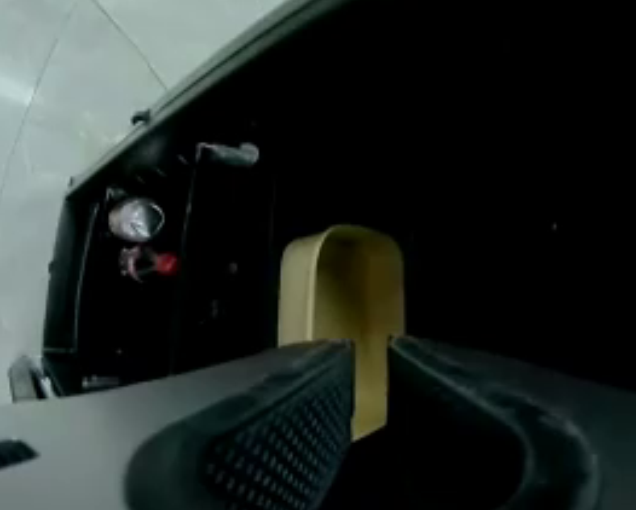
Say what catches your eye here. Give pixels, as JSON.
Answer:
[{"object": "tan container", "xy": [339, 284]}]

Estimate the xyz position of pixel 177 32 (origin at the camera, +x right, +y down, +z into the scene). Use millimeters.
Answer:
(-426, -609, 900)

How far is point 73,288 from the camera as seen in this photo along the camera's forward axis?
2.294 ft

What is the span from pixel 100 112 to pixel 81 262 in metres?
0.364

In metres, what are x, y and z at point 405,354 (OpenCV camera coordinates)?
(0.024, 0.029, 0.105)

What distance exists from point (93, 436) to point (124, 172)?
0.522 metres

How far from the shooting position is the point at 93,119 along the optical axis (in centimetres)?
77.7

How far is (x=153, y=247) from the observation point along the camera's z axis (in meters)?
0.530

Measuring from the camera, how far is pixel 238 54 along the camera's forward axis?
22.2 cm

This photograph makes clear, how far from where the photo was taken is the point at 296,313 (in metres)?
0.282

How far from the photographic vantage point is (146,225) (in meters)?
0.523

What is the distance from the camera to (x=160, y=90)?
884 mm

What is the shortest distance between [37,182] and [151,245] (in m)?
0.424

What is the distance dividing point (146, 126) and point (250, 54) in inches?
7.83

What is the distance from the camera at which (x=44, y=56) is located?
0.678 metres
